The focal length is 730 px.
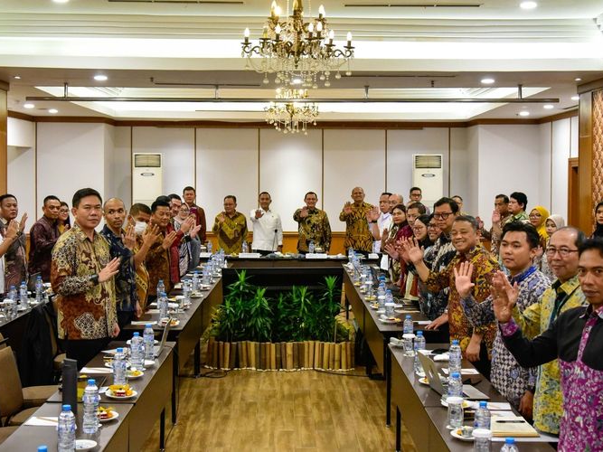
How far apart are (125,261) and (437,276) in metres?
2.22

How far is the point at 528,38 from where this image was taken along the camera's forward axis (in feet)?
27.6

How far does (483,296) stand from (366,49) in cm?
491

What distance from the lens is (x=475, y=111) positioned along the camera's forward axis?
1343cm

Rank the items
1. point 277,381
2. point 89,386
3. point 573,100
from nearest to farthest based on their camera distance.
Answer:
point 89,386 → point 277,381 → point 573,100

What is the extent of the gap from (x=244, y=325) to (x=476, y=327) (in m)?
3.70

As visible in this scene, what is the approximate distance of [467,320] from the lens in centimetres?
444

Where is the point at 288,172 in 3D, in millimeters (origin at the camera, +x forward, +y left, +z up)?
(14482, 251, 1065)

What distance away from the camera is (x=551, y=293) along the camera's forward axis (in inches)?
131

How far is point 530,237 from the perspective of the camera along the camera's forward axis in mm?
3856

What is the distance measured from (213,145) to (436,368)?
1126 cm

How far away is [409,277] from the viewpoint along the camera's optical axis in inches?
269

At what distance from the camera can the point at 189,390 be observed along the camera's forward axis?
6709 millimetres

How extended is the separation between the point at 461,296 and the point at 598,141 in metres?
5.97

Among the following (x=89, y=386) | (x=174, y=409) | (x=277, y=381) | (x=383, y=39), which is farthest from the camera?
(x=383, y=39)

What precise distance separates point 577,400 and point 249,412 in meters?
3.84

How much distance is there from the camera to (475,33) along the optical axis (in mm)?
8286

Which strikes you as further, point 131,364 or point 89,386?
point 131,364

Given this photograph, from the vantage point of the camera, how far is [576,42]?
8.40 metres

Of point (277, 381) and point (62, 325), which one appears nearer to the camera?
point (62, 325)

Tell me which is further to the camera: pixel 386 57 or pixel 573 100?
pixel 573 100

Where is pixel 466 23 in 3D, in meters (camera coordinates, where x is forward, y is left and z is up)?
(8.17, -1.84, 2.26)

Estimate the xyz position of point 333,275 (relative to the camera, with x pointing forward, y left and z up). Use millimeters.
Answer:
(9345, -403, -628)
